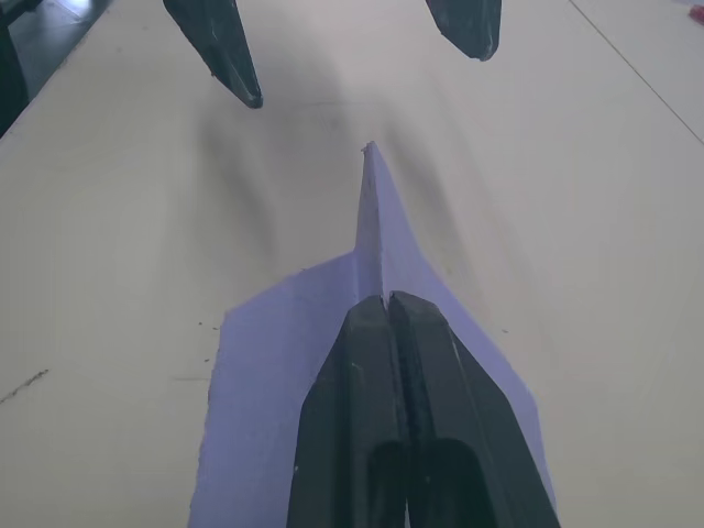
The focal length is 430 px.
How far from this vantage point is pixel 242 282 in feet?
0.456

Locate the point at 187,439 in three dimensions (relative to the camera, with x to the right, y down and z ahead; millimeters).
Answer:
(-41, 44, 107)

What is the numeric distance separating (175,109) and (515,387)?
17.0 cm

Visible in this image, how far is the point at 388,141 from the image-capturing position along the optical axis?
0.202 m

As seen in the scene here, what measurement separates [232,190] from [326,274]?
5.0 centimetres

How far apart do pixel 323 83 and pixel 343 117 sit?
1.10 inches

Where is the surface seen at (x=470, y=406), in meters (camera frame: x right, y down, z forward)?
(0.017, 0.021, 0.062)

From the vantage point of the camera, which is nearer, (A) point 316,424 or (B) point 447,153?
(A) point 316,424

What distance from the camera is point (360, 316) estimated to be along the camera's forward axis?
0.080 m

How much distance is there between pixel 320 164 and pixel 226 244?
5.8 centimetres

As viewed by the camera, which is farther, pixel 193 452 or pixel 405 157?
pixel 405 157

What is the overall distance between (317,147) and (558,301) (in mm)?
116

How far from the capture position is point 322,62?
0.754ft

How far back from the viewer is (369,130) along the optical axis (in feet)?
0.667

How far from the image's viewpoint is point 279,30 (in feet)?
0.779

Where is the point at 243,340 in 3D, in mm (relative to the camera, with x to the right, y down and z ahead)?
(-32, 23, 125)

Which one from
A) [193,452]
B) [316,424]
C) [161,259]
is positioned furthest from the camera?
[161,259]

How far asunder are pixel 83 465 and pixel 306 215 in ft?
0.334

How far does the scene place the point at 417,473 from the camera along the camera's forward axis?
0.197 feet

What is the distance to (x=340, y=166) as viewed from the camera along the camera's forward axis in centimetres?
18.4

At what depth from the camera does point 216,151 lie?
6.80 inches

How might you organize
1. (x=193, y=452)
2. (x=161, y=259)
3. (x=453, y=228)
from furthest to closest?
1. (x=453, y=228)
2. (x=161, y=259)
3. (x=193, y=452)

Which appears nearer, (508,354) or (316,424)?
(316,424)
